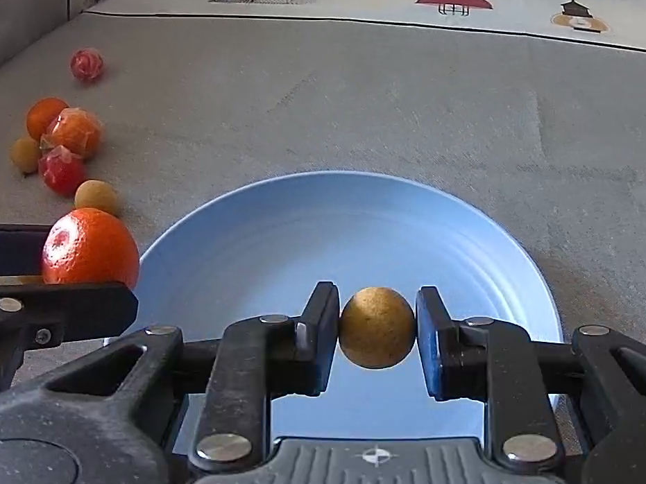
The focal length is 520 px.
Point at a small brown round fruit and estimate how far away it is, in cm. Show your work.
Pixel: (377, 318)
Edges: (377, 287), (377, 368)
Span in pixels = 368 − 287 = 81 px
True span ≈ 2.0 cm
Depth = focal length × true span / span in pixels = 520 × 2.0 / 81 = 12.8 cm
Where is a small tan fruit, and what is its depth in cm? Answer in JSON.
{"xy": [96, 193], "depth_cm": 28.2}
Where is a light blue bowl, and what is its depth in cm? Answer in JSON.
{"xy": [253, 253], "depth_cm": 26.6}
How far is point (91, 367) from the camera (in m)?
0.073
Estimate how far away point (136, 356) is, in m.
0.080
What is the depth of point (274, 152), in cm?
34.6
